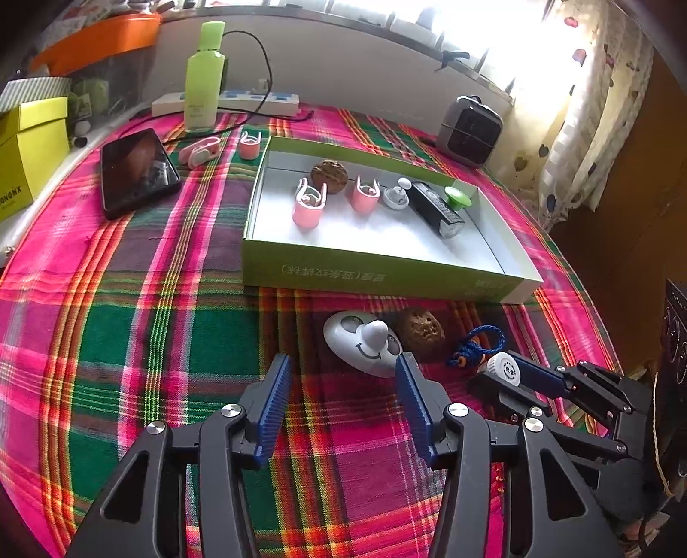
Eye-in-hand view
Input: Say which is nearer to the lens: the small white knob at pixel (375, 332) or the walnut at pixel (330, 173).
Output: The small white knob is nearer.
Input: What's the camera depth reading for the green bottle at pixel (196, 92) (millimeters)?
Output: Around 212 mm.
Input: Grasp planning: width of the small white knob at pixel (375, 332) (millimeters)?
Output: Looks like 13 mm.
